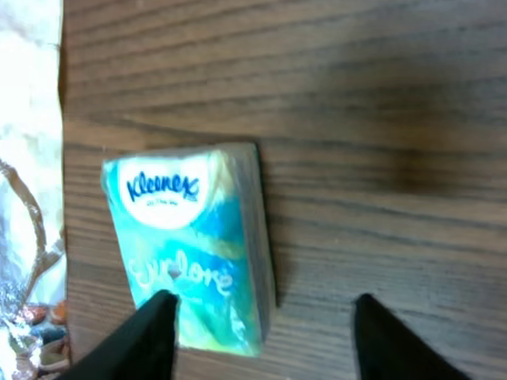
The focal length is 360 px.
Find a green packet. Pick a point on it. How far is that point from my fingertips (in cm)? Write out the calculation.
Where the fingertips would meet: at (274, 310), depth ≈ 9.5 cm
Green packet: at (185, 198), depth ≈ 11.7 cm
Forward = object depth - fingertip depth = 11.7 - 9.5 = 2.2 cm
Right of the fingertips ≈ -2.9 cm
Down from the fingertips ≈ -2.8 cm
Total distance = sqrt(forward^2 + right^2 + down^2) = sqrt(2.2^2 + (-2.9)^2 + (-2.8)^2) = 4.6 cm
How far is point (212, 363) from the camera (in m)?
0.170
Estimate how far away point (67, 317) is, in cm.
19.4
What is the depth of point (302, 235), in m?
0.139
